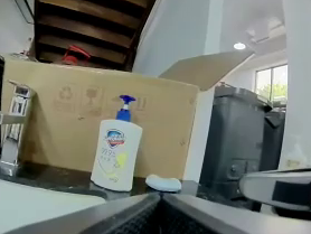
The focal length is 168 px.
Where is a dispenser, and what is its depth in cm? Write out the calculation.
Pixel: (115, 150)
Edge pixels: (98, 139), (138, 146)
Size in the image = sqrt((138 - 98)^2 + (146 - 139)^2) = 41 px
True size ≈ 8.6 cm
Distance = focal length * true size / size in the image = 168 * 8.6 / 41 = 35.2 cm
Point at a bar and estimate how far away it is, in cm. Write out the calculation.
Pixel: (164, 184)
Edge pixels: (145, 181), (182, 187)
Size in the image = sqrt((182 - 145)^2 + (187 - 181)^2) = 37 px
True size ≈ 8.9 cm
Distance = focal length * true size / size in the image = 168 * 8.9 / 37 = 40.4 cm
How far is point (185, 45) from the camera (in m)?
1.049
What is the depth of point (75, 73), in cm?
37.0
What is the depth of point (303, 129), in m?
0.995
